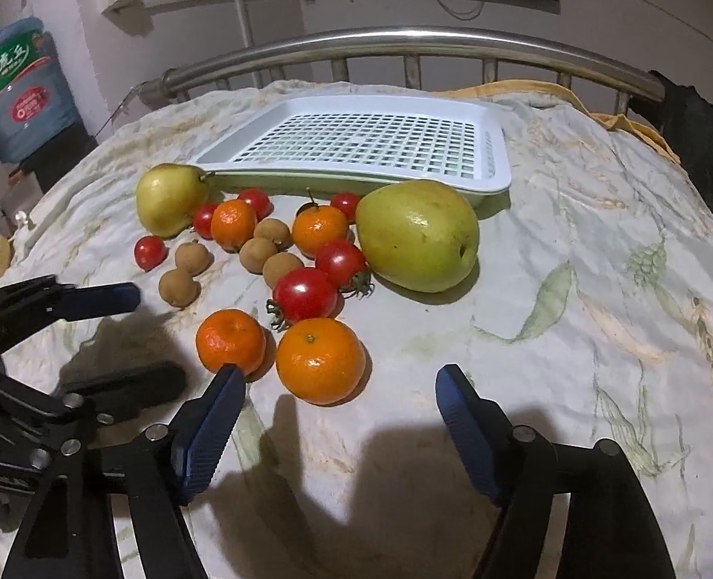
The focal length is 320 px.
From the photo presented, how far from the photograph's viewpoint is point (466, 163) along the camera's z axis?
28.5 centimetres

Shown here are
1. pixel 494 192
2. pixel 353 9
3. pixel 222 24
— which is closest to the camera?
pixel 494 192

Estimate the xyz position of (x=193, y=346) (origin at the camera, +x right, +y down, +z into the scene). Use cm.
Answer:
(-9.8, 3.5, 17.4)

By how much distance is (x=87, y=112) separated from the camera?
52.9cm

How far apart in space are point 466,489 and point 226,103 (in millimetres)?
652

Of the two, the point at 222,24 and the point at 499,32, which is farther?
the point at 222,24

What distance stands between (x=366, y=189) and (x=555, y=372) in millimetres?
188

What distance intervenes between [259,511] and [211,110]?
625 millimetres

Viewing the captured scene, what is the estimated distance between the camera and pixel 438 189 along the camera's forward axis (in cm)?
16.3

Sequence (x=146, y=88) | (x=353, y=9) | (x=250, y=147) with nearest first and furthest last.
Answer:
1. (x=250, y=147)
2. (x=146, y=88)
3. (x=353, y=9)

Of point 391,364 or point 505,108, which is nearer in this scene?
point 391,364

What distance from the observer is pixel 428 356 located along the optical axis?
160mm

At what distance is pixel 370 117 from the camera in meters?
0.397

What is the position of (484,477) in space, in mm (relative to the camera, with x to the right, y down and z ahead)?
(34, 49, 69)

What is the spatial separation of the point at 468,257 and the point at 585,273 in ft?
0.348

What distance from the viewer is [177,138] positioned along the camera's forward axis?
454 millimetres

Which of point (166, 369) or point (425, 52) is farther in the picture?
point (425, 52)

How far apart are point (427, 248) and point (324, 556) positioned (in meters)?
0.146

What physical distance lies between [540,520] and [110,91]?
953 mm

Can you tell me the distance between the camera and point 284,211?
10.27 inches

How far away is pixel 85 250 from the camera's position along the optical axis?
0.856 feet

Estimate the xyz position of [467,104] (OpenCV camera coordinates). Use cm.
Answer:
(15.3, -24.7, 36.6)

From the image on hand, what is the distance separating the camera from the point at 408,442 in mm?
130
